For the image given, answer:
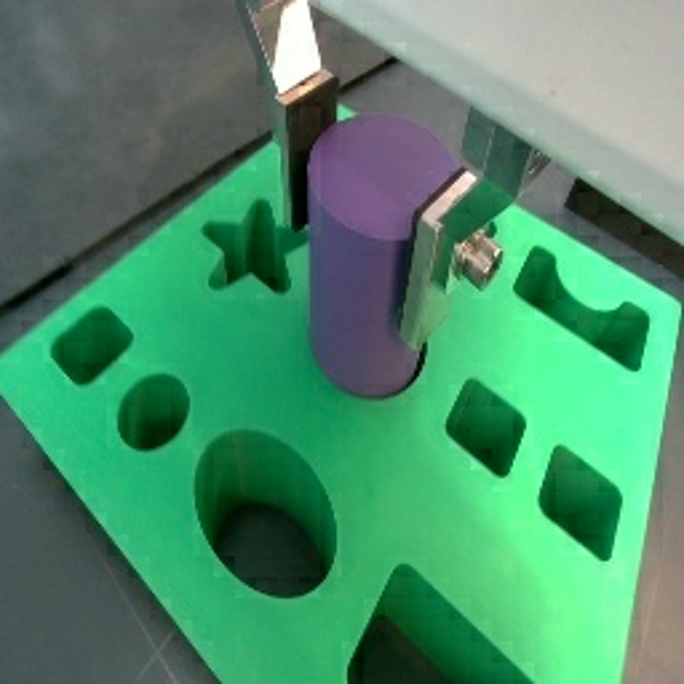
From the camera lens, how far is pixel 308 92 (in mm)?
133

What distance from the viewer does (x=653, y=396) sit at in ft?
0.597

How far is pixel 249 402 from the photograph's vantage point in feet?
0.544

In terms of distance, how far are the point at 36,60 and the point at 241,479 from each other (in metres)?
0.227

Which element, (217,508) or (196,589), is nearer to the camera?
(196,589)

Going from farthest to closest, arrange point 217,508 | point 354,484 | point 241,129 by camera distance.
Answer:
point 241,129, point 217,508, point 354,484

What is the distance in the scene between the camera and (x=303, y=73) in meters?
0.134

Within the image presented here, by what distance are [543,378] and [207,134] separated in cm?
25.9

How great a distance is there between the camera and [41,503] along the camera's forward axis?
19.0cm

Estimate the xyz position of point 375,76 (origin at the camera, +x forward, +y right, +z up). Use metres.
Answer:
(0.422, 0.042, 0.204)

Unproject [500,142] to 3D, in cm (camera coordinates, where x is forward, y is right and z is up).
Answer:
(8.9, 3.6, 3.2)

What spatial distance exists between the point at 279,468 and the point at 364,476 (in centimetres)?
3.8

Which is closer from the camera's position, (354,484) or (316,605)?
(316,605)

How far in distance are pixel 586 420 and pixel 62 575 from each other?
0.226m

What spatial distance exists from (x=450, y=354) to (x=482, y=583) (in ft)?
0.241

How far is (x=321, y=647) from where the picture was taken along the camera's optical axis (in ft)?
0.413

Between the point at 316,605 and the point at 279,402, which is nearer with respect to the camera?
the point at 316,605

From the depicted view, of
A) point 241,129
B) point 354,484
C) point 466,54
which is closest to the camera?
point 466,54

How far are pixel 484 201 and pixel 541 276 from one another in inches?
6.15

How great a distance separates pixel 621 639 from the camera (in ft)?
0.437

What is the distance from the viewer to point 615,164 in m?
0.061

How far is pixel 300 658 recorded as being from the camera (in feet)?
0.407

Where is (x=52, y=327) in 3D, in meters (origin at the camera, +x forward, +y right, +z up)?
(0.177, -0.120, 0.006)
